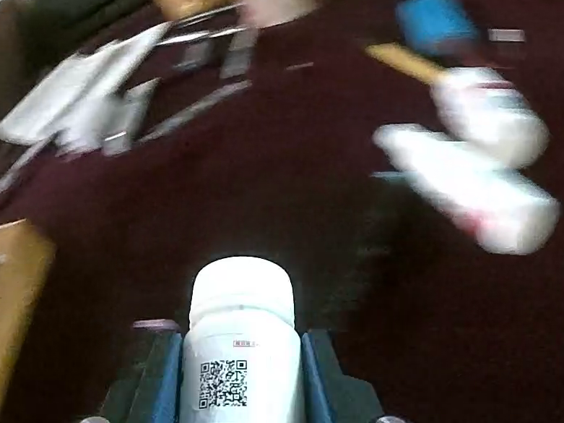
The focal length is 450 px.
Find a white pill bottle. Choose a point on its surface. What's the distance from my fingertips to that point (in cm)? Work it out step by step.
Where the fingertips would meet: at (239, 355), depth: about 12.9 cm
White pill bottle: at (242, 398), depth: about 9.7 cm
Forward = object depth - fingertip depth = 9.7 - 12.9 = -3.2 cm
Right of the fingertips: about 0.0 cm
Down from the fingertips: about 0.1 cm
Total distance = sqrt(forward^2 + right^2 + down^2) = sqrt((-3.2)^2 + 0.0^2 + 0.1^2) = 3.2 cm
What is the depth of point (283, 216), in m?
0.262
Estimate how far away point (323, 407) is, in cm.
8.6
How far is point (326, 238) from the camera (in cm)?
23.7
